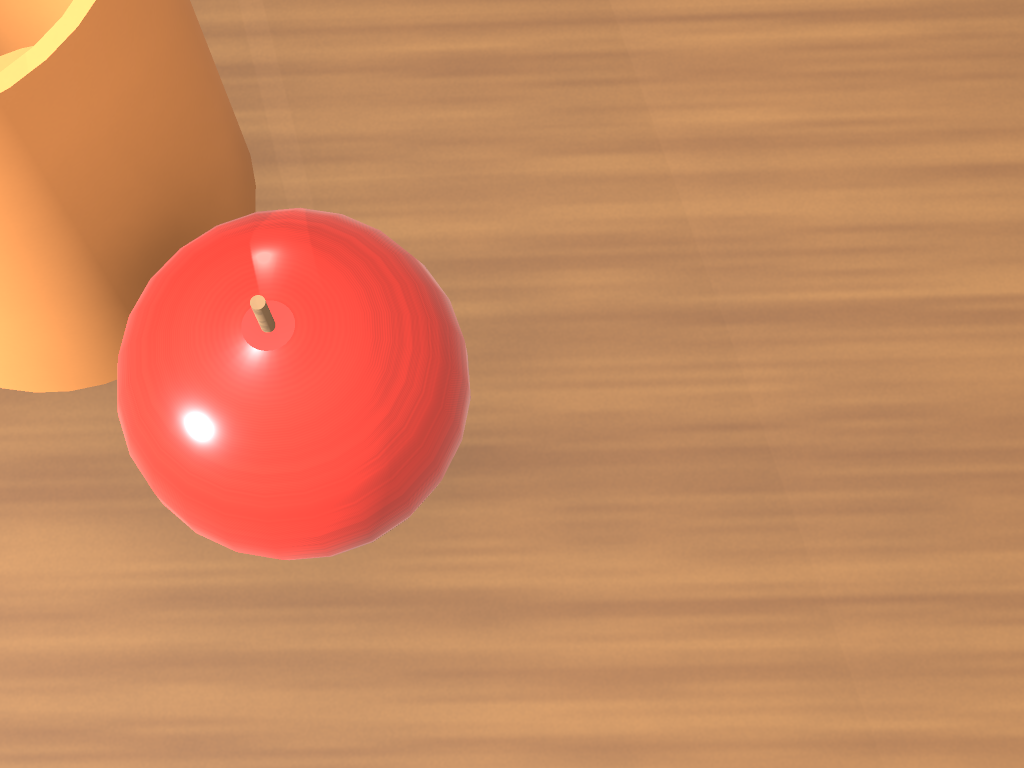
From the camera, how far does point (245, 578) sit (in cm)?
38.5

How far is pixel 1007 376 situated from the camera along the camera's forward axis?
1.280 ft

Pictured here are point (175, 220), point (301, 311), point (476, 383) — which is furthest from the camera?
point (476, 383)

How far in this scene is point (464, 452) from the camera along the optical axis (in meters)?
0.391

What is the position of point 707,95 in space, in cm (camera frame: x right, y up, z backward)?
(3.9, 5.8, -41.3)

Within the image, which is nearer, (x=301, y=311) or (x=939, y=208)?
(x=301, y=311)

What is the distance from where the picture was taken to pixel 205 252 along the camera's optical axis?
35.1cm

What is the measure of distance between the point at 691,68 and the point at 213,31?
0.322 feet

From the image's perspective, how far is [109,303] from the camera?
0.370 m

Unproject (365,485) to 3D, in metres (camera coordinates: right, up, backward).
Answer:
(-0.024, -0.017, -0.345)

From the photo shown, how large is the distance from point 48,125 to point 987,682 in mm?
190

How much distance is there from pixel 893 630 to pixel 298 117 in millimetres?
155

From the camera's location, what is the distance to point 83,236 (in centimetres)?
34.5

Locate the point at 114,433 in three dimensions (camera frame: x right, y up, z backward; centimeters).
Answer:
(-7.6, -0.9, -39.6)

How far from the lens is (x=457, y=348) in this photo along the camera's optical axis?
14.11 inches

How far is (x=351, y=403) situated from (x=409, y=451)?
0.015 m

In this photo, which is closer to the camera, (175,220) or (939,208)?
(175,220)

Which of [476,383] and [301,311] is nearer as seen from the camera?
[301,311]

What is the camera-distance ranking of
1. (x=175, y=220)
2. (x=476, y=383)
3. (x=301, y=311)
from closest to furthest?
1. (x=301, y=311)
2. (x=175, y=220)
3. (x=476, y=383)

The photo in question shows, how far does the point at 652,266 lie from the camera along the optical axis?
15.81 inches

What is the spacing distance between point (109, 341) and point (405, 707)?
87mm

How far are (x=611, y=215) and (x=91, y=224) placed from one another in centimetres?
10.9

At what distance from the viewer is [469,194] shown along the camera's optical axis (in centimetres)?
40.9
